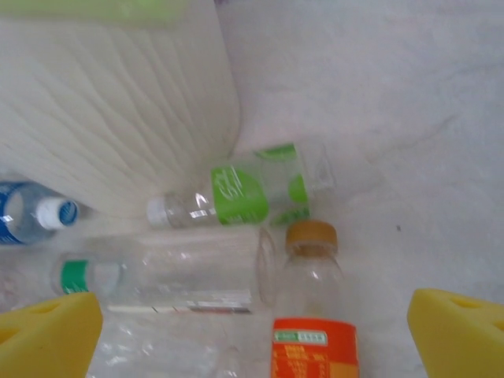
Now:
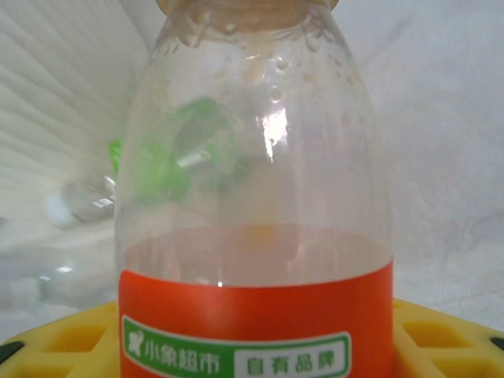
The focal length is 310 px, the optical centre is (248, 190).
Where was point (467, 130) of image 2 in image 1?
[497, 211]
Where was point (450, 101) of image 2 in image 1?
[484, 186]
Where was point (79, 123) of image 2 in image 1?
[192, 149]
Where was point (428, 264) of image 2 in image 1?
hidden
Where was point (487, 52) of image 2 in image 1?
out of view
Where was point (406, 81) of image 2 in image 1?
[450, 164]
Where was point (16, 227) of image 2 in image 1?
[104, 221]
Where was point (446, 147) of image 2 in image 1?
[478, 222]
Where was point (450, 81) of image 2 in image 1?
[486, 170]
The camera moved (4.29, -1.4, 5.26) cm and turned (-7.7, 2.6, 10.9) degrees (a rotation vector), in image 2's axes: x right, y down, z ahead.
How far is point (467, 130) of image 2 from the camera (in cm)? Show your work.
Same point in image 1: (497, 211)
Lens distortion: small
Without the rotation = (497, 211) rotated by (7.7, -2.6, -10.9) degrees = (473, 124)
Parallax in x = 473 - 467 = 6 px, too small to triangulate
Depth by eye ≈ 20.3 cm
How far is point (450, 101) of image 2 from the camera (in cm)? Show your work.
Same point in image 1: (484, 186)
Lens distortion: small
Without the rotation = (484, 186) rotated by (7.7, -2.6, -10.9) degrees = (458, 102)
Parallax in x = 458 - 450 = 8 px, too small to triangulate
Depth by eye ≈ 21.0 cm
